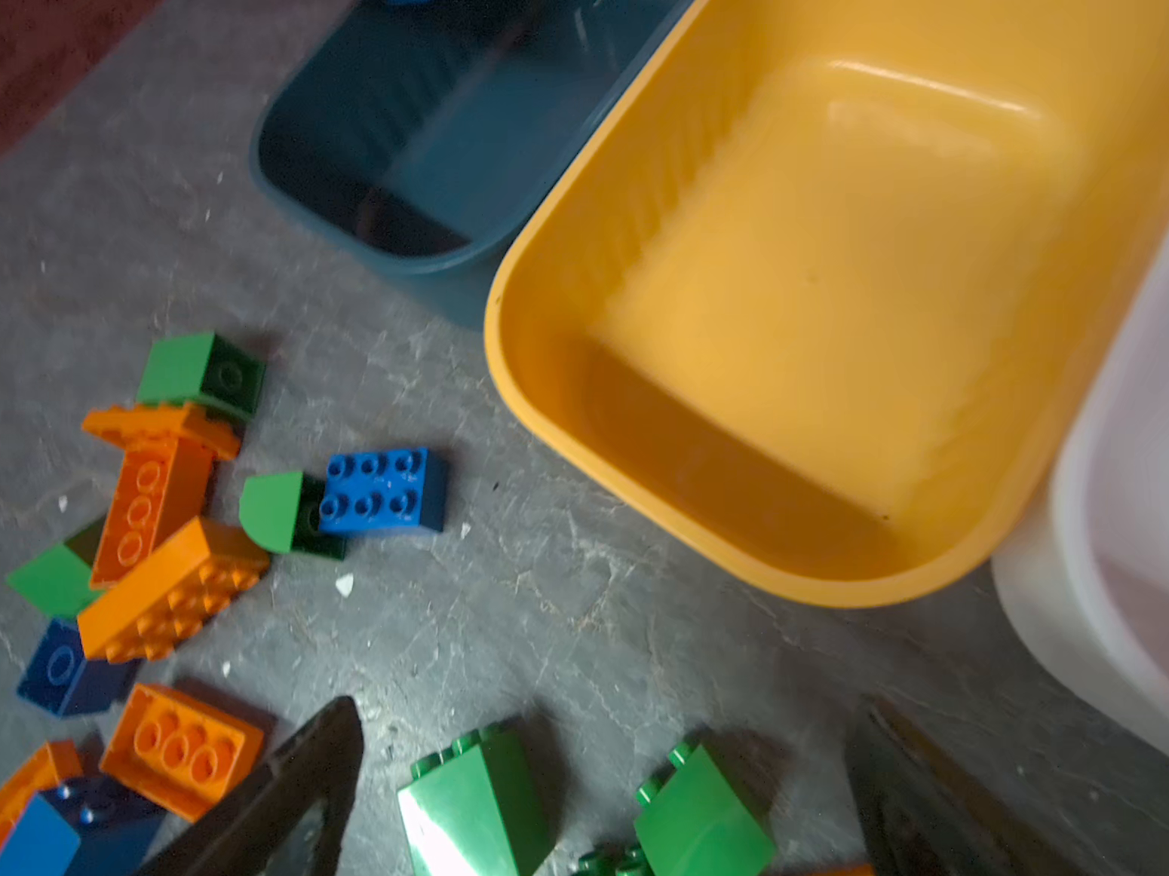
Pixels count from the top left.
- To slide the green lego at (480, 843) until it touches the orange brick at (184, 751), which way, left or right, must the green lego at (480, 843) be pushed as seen in the image?
- left
- Counting pixel columns from the left edge, does the orange brick at (184, 751) sit in a higher-numbered column than the blue brick at (385, 488)?
- no
- With the gripper at the image centre, which of its sides is more likely to bump the yellow tub at (823, 271), right or left?
- right
- In top-left-origin pixel coordinates, is the y of the blue brick at (385, 488) minus the y of the green lego at (480, 843) positive or negative?
- negative
